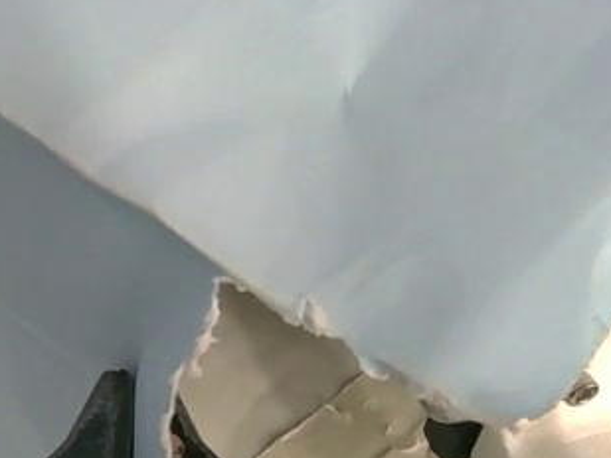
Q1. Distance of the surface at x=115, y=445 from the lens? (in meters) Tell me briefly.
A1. The scene depth at the surface at x=115, y=445 is 0.101 metres.

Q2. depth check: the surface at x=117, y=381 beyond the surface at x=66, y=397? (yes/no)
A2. No.

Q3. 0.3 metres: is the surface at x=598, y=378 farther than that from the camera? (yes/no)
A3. No.

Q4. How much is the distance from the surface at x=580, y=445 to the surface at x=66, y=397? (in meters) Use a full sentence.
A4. In the real scene, the surface at x=580, y=445 and the surface at x=66, y=397 are separated by 0.088 metres, point to point.

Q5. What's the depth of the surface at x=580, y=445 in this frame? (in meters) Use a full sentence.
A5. The range from the camera to the surface at x=580, y=445 is 0.142 metres.

